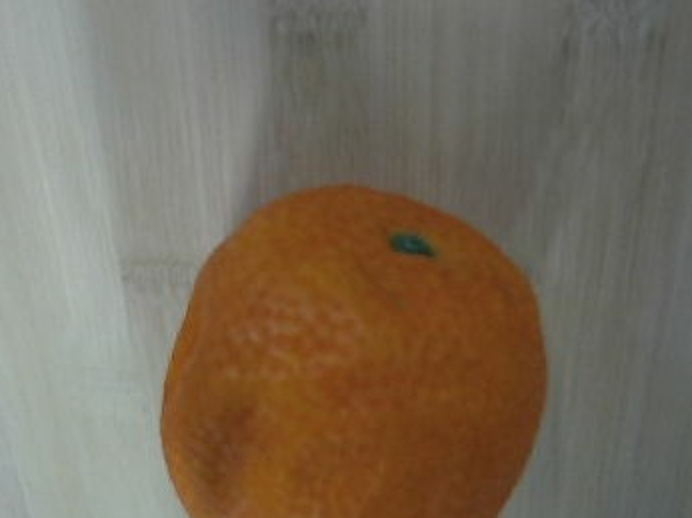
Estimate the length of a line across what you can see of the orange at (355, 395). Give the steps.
Physical size: about 7.1 cm
Edge pixels: (179, 335), (529, 455)
Apparent size = sqrt((529 - 179)^2 + (455 - 335)^2) = 370 px
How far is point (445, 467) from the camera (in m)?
0.16
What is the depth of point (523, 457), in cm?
17.7
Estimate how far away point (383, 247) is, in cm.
17.0
